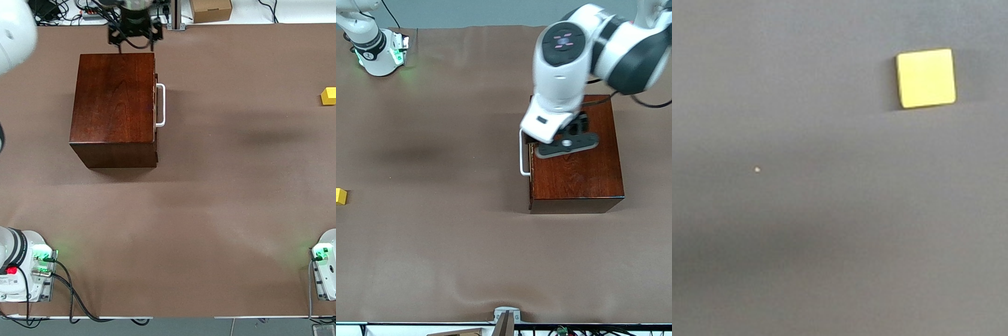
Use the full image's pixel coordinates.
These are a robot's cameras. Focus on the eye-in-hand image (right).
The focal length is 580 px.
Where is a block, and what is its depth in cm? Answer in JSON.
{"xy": [925, 78], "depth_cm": 52.9}
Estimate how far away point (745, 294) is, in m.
0.616
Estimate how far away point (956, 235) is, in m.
0.598
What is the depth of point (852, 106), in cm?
58.0
